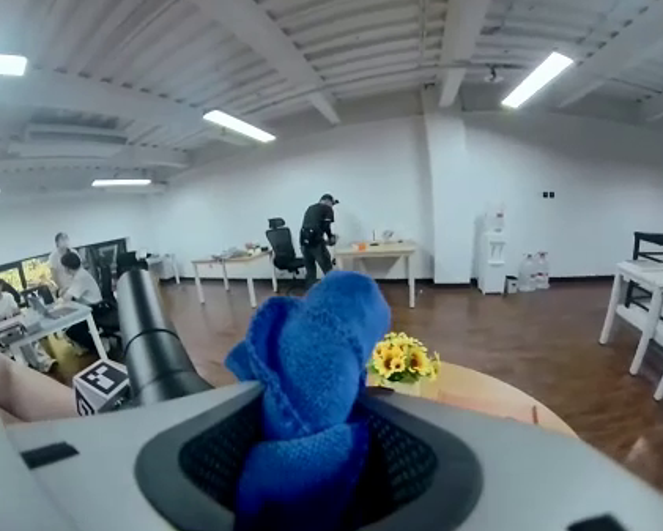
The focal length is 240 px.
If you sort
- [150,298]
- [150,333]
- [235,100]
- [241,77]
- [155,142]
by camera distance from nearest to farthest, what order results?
[150,333], [150,298], [241,77], [235,100], [155,142]

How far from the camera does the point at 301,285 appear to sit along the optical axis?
159.82 inches

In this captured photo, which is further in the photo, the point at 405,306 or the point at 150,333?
the point at 405,306

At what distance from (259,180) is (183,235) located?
94.41 inches

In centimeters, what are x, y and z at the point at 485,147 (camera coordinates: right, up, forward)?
(226.3, 169.1, 293.8)

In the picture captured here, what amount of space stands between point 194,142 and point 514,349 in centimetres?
579.9

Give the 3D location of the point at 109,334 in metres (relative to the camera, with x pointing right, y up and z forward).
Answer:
(-2.752, -0.886, 2.171)

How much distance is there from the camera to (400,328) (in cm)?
248.8

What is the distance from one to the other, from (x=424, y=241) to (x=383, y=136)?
172.5cm

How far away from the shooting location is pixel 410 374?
1.777ft

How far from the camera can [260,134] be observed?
276.4 cm

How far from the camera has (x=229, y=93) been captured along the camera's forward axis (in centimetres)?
250.1

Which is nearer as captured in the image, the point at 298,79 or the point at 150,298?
the point at 150,298

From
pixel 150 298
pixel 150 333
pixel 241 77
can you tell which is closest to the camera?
pixel 150 333

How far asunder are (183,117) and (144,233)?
3.91m

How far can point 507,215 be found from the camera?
3.07 metres

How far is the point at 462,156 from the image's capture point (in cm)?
296.5

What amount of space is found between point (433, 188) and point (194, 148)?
465.7 centimetres

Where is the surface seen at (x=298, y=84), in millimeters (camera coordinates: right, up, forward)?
(-321, 1951, 2157)

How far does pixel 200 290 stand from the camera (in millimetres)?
3667

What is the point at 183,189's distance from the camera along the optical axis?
4.53m

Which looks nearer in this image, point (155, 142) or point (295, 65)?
point (295, 65)

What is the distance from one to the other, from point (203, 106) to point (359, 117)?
2.31 metres
